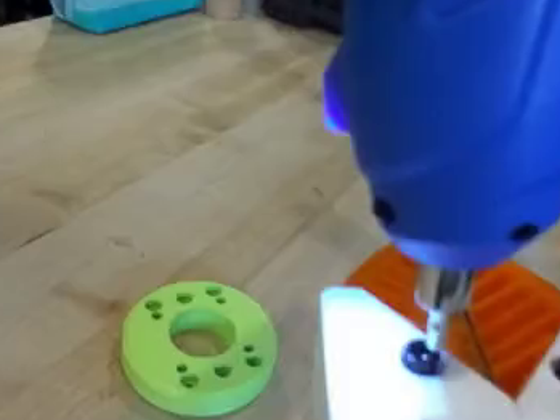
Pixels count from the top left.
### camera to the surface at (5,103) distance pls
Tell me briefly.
The depth is 55 centimeters.

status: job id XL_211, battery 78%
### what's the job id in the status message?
the job id is XL_211.

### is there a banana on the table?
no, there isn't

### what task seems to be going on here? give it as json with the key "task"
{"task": "driving a screw with a power screwdriver"}

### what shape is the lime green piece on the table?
a round ring with holes

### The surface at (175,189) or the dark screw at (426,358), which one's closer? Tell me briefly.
The dark screw at (426,358), by the look of it.

